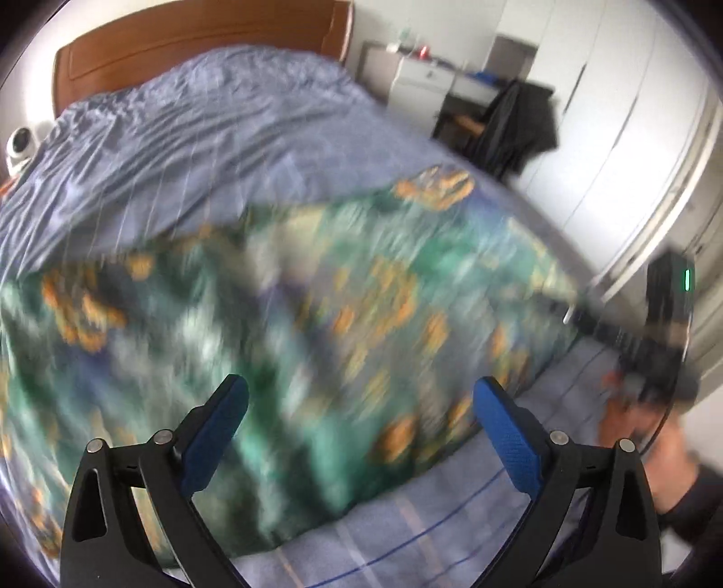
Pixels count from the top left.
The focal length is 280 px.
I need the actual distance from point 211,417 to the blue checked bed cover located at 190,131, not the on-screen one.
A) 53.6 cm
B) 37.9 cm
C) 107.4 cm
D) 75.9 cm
D

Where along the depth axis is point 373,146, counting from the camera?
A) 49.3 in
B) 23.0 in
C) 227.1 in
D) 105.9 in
B

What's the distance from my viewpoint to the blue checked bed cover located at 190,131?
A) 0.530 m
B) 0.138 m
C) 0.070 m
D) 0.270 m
A

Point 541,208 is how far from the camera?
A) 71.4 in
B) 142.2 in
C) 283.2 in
A

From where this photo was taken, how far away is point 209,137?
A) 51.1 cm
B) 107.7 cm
A

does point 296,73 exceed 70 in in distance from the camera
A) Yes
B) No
B

